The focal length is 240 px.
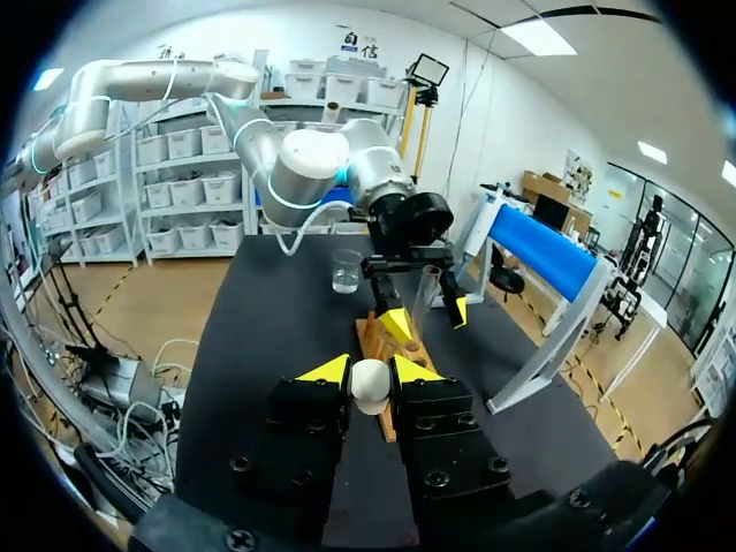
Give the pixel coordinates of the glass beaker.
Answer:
[347,273]

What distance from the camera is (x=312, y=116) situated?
179.4cm

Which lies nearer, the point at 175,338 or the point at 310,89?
the point at 175,338

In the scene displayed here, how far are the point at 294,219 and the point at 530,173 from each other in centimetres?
333.5

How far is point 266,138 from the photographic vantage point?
38.1cm

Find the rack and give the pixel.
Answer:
[385,337]

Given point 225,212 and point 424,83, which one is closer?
point 424,83

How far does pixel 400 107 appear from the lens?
1.619 m

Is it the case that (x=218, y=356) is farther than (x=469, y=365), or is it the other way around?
(x=469, y=365)

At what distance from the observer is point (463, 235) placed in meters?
0.465

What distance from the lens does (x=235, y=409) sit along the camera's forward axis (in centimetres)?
27.5

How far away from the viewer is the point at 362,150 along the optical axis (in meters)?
0.346

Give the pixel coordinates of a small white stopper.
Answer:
[368,388]

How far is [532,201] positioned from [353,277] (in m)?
3.324

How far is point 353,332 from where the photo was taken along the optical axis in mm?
452

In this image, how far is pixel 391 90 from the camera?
1.469m

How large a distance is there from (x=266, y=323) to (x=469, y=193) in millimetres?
2917

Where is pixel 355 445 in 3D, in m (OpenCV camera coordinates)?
(-0.018, 0.224, 0.265)

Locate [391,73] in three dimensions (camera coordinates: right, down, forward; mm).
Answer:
(218, -1995, 1774)

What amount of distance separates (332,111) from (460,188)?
1.873 m
